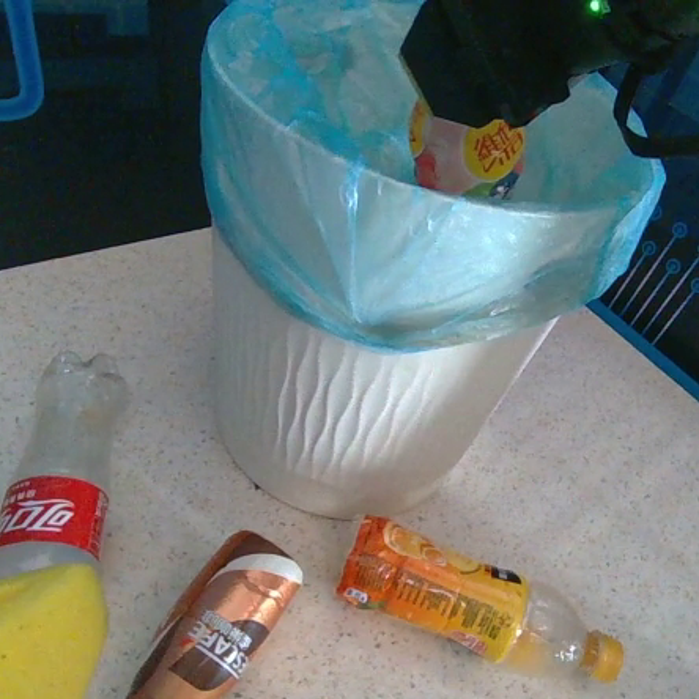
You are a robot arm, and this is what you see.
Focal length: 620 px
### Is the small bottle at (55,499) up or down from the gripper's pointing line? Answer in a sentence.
The gripper should go down.

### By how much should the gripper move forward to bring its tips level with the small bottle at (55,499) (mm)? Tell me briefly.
Roughly 226 mm.

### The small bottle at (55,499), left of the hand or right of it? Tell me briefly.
Left for the small bottle at (55,499).

